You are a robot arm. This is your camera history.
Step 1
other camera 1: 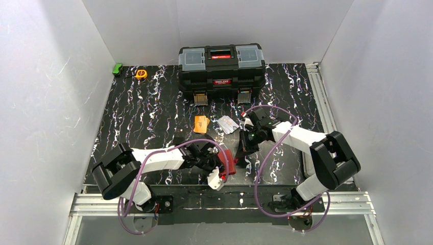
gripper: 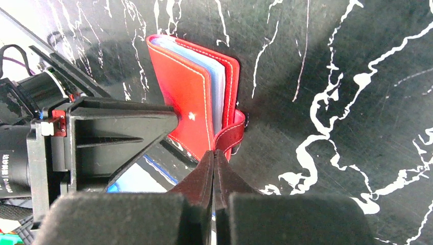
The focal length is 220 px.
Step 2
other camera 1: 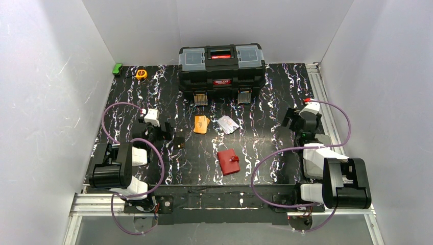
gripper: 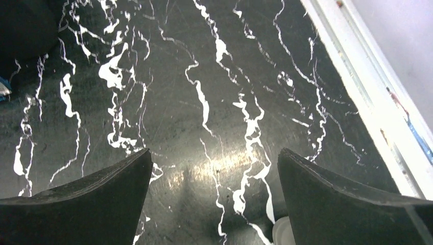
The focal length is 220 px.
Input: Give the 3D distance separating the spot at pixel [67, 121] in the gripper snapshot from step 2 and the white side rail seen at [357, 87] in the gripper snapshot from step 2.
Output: around 31.1 centimetres
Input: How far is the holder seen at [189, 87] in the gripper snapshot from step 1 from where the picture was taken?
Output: around 15.8 centimetres
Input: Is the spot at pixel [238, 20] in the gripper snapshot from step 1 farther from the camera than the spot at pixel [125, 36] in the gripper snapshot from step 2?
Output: nope
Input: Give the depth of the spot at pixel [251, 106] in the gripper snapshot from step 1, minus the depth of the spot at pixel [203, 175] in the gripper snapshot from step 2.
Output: -4.9 centimetres
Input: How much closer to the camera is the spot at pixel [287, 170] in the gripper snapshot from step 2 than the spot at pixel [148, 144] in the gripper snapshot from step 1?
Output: 6.0 centimetres
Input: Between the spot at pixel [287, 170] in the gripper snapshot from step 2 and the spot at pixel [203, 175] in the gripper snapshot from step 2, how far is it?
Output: around 10.2 centimetres
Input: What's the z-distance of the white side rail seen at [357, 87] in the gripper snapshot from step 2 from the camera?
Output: around 23.2 centimetres
